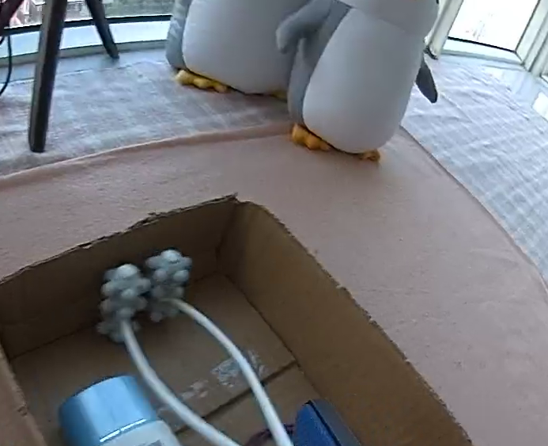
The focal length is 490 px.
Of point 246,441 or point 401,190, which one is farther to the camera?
point 401,190

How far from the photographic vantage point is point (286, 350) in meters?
0.292

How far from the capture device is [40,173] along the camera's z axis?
33.2cm

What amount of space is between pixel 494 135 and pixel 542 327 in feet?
1.341

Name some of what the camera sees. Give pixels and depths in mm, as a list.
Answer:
- white massage roller (231, 351): 257 mm
- cardboard box (359, 351): 260 mm

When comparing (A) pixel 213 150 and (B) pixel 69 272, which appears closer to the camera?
(B) pixel 69 272

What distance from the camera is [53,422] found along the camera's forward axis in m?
0.208

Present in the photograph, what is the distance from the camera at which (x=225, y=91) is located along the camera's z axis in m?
0.512

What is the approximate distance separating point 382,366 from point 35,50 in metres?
0.439

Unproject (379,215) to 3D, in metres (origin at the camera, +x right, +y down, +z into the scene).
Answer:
(0.098, -0.007, 0.440)

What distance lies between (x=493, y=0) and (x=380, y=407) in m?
1.214

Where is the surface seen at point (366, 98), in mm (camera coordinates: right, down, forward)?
(90, -114, 439)

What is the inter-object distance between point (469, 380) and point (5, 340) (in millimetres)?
320

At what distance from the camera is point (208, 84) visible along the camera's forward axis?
1.655ft

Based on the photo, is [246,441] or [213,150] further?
[213,150]

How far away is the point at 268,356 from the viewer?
0.285m

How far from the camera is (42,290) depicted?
8.32 inches

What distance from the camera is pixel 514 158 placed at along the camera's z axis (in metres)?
0.708
